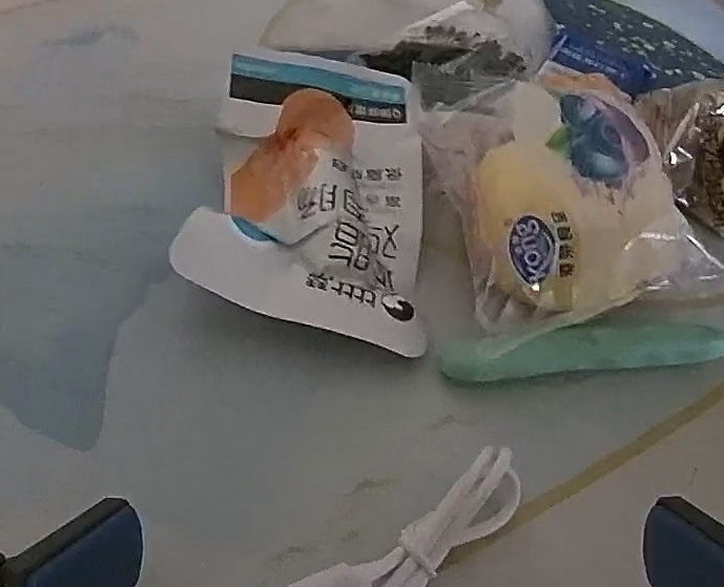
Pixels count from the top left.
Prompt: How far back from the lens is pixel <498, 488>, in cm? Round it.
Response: Approximately 18 cm.

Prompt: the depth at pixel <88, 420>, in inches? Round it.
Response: It's about 7 in away.

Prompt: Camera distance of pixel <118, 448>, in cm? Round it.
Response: Around 18 cm.

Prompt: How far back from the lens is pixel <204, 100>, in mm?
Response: About 272 mm from the camera.

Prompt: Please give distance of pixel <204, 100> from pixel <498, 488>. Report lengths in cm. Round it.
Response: 17 cm or so.

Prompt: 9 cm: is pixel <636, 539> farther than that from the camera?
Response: yes

